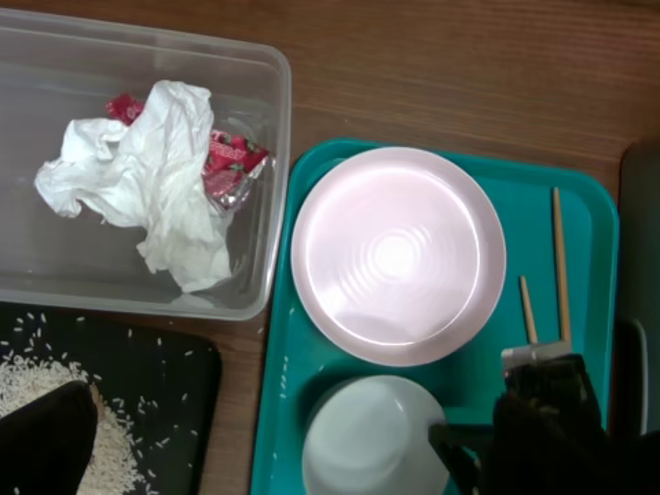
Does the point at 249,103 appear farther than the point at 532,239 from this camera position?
No

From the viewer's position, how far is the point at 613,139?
1.477 feet

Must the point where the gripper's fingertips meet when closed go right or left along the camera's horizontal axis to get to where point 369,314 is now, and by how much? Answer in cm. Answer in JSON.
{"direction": "right", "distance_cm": 4.2}

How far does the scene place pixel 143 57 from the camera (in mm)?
316

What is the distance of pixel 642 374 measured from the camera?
0.400m

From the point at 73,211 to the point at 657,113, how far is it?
550 millimetres

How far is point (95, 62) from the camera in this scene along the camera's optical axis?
33.9 centimetres

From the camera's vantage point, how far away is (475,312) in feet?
1.311

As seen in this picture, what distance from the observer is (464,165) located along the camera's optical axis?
0.418m

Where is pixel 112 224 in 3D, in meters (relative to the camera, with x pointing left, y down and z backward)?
(0.187, -0.019, -0.370)

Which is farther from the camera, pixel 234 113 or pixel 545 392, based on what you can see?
pixel 234 113

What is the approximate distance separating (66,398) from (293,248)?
29.6 centimetres

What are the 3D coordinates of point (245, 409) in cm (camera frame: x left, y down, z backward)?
(7.3, 13.8, -37.7)

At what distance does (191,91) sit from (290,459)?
309 mm

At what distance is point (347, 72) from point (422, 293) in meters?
0.213

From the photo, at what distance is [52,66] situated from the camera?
0.355m

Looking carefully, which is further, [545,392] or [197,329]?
[197,329]

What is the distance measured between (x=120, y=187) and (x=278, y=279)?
14.8 centimetres

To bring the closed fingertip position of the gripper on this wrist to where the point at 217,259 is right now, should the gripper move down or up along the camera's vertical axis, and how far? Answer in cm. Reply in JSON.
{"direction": "up", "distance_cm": 2.5}

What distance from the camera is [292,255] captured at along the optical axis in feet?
1.226

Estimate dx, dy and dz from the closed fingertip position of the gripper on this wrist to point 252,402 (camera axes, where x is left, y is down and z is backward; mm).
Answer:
(59, 99, -284)

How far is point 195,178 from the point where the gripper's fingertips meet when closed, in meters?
0.273

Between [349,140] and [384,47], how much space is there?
10.1 cm

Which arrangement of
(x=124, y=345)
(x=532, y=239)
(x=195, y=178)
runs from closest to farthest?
(x=195, y=178) → (x=124, y=345) → (x=532, y=239)

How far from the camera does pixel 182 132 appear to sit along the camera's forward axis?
12.95 inches

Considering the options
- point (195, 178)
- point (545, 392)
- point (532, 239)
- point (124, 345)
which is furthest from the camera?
point (532, 239)

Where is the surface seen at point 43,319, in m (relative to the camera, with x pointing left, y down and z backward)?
(0.240, 0.061, -0.355)
